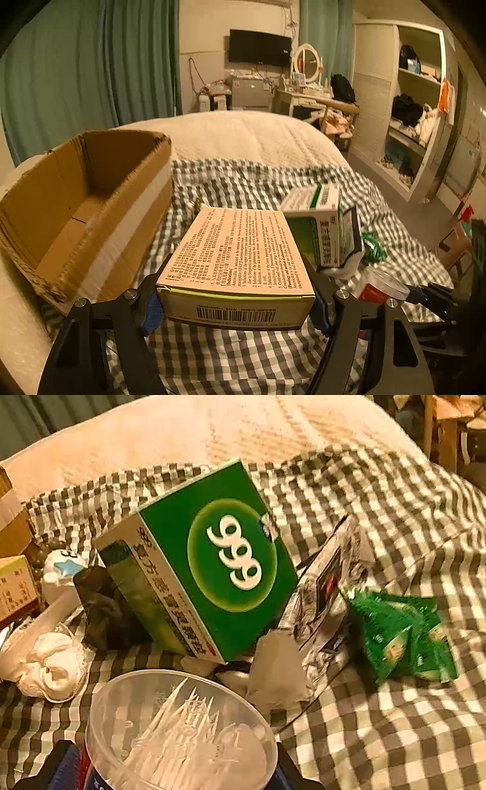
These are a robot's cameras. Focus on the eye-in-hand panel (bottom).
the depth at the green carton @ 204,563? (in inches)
Maybe 6.6 inches.
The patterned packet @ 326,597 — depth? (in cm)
Its depth is about 19.6 centimetres.
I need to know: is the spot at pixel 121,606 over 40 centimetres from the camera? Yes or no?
no
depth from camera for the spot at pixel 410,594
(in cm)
23.0 centimetres from the camera.
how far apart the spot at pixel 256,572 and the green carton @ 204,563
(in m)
0.035 metres
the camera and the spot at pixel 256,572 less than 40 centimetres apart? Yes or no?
yes
